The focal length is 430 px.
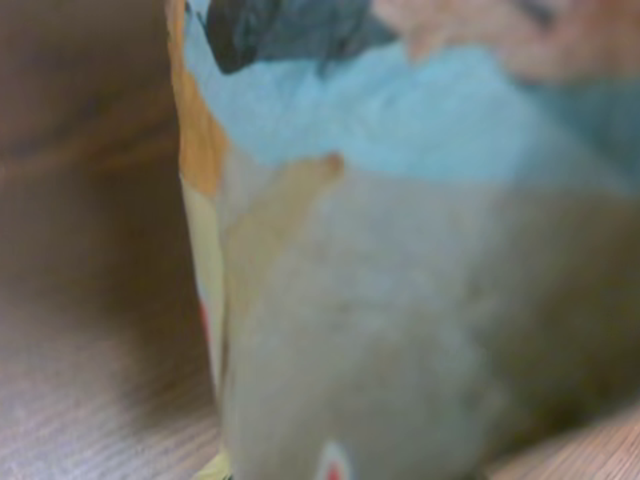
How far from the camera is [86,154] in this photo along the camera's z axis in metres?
0.209

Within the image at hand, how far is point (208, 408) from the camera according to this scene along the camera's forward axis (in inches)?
8.16

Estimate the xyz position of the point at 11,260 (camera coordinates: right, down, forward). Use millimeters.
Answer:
(-131, 9, 188)

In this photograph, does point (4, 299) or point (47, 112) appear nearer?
point (4, 299)

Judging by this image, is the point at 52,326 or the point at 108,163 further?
the point at 108,163

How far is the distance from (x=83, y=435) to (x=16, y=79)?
0.162 meters

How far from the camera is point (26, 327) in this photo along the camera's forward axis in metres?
0.185

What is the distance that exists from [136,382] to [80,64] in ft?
0.511

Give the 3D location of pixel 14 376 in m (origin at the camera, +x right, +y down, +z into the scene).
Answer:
(-0.124, 0.055, 0.180)

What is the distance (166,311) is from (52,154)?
89 mm

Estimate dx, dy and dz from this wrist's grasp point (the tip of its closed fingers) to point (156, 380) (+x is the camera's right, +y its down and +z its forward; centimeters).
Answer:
(-7.9, 3.0, 10.6)

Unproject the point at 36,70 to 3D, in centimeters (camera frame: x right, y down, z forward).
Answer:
(-13.3, -8.0, 20.8)

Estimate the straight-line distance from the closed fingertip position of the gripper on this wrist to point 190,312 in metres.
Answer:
0.136

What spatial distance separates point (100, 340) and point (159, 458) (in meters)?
0.058

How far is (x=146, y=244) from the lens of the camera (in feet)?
0.695

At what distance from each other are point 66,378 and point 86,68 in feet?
0.482

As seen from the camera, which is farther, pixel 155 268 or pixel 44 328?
pixel 155 268

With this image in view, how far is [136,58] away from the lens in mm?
230

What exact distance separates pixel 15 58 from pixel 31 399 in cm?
15.3

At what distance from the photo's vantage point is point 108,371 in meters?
0.194

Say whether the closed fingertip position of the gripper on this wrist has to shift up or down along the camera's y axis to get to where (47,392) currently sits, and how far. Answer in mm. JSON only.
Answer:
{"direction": "down", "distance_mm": 29}

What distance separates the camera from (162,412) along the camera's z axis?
0.653 ft

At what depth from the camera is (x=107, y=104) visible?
218 mm

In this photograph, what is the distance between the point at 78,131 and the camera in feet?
0.689
